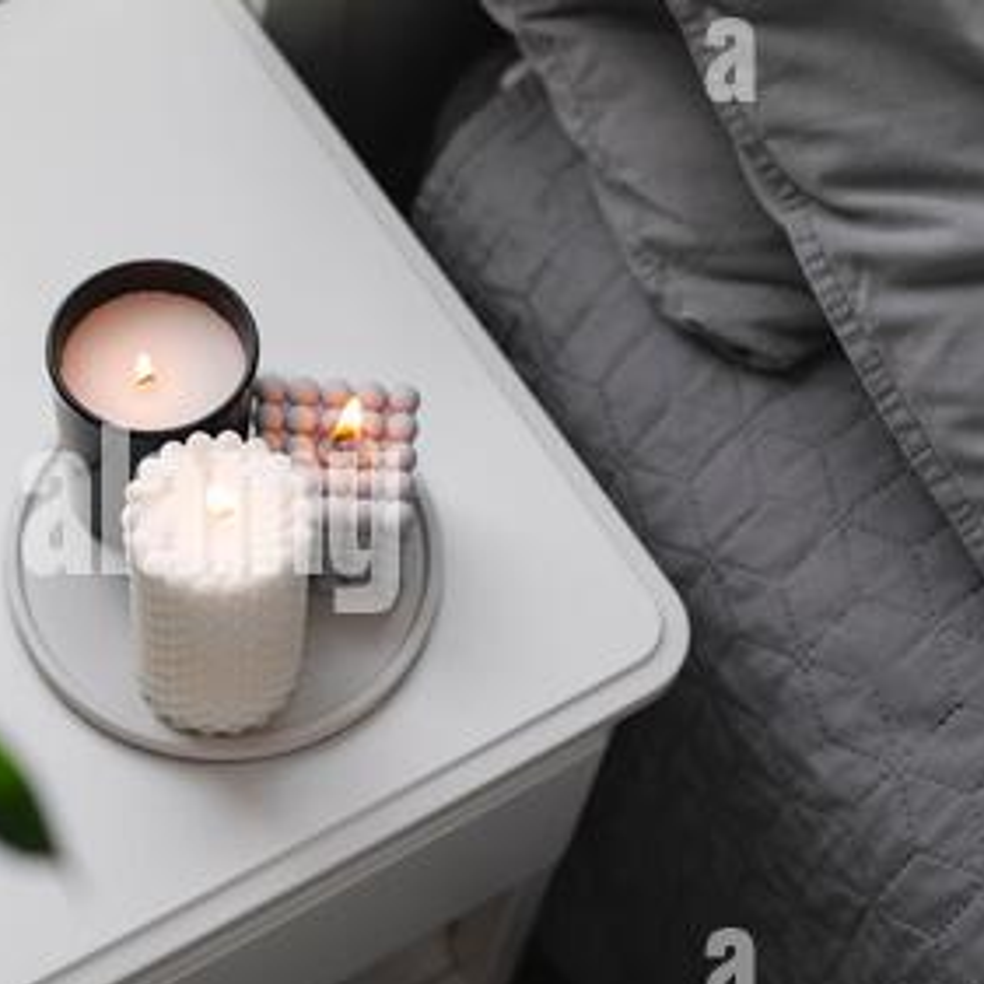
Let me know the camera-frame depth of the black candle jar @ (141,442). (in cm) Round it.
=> Approximately 102 centimetres.
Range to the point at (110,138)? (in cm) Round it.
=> About 119 centimetres.
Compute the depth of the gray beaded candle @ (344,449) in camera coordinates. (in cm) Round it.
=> I'd say 107 centimetres.
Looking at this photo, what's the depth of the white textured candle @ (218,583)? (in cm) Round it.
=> I'd say 97 centimetres.
